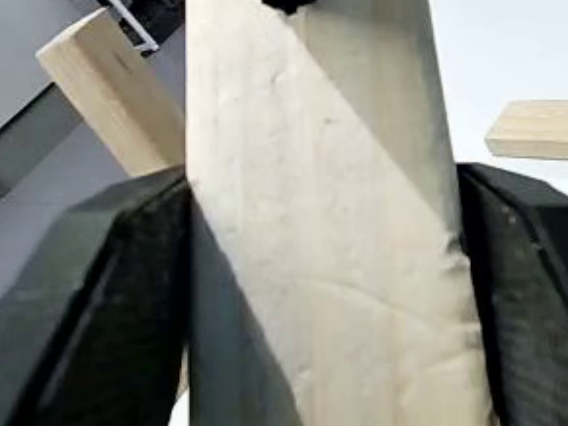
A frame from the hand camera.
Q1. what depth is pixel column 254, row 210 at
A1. 8.5 cm

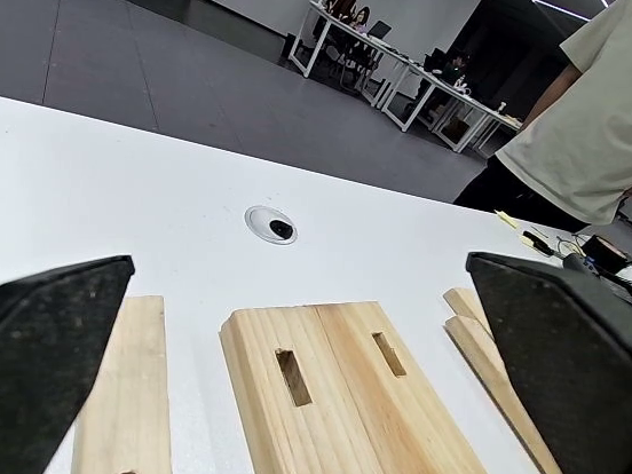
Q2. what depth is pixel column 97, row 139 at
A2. 34.6 cm

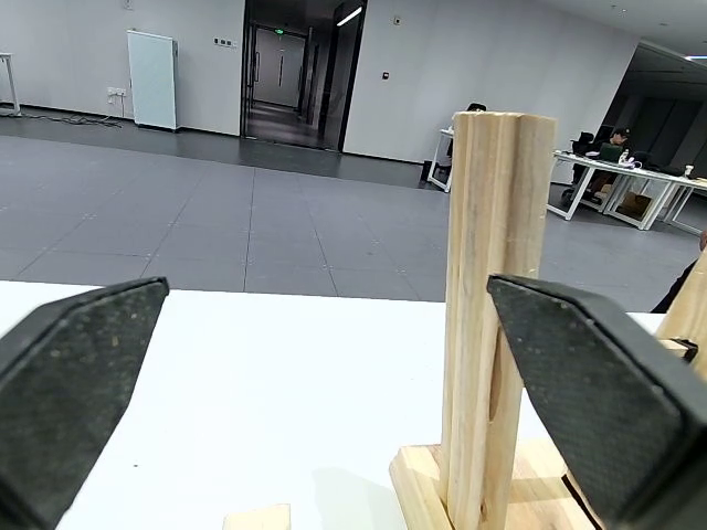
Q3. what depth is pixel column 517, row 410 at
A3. 15.2 cm

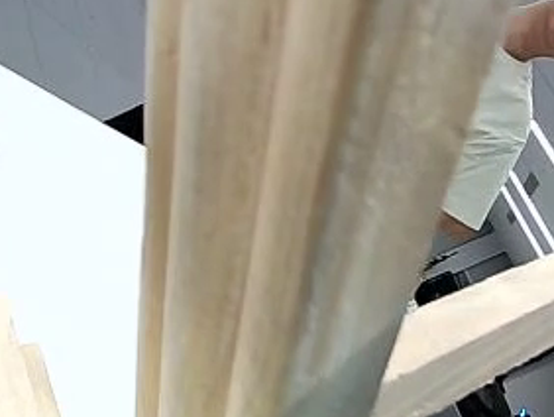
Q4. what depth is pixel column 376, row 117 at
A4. 6.6 cm

